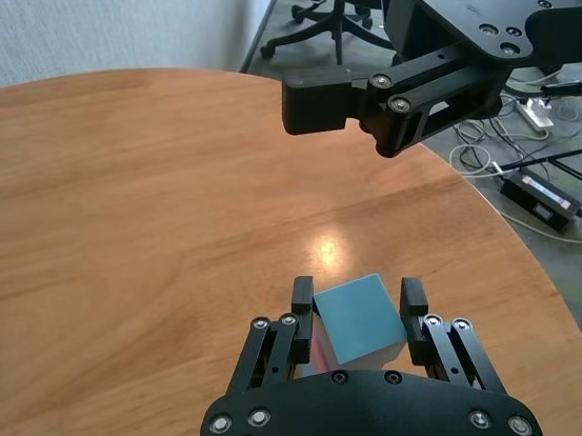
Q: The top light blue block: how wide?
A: 0.027 metres
